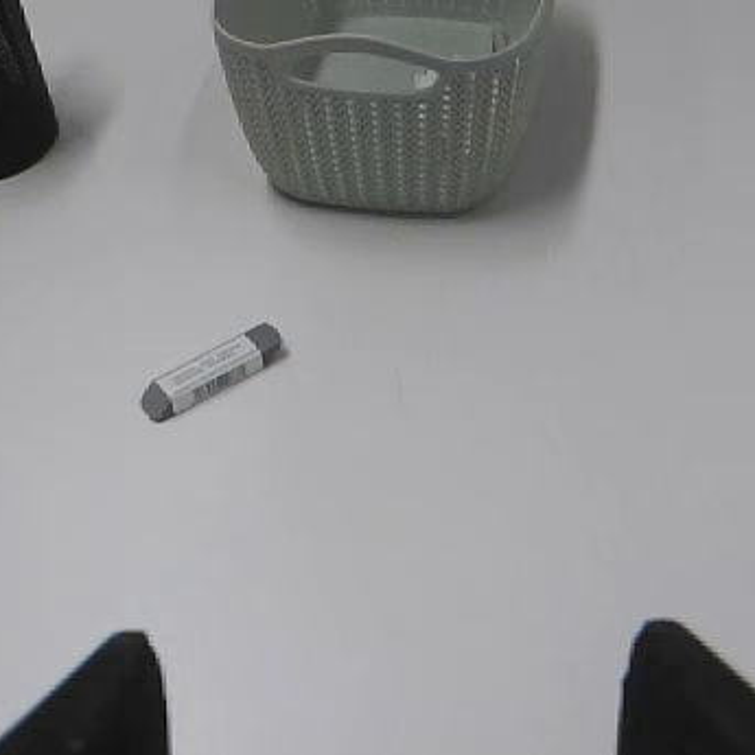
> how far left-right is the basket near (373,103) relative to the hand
left 0.004 m
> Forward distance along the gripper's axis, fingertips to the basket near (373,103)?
0.389 m
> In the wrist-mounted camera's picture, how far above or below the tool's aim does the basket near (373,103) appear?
up 0.031 m
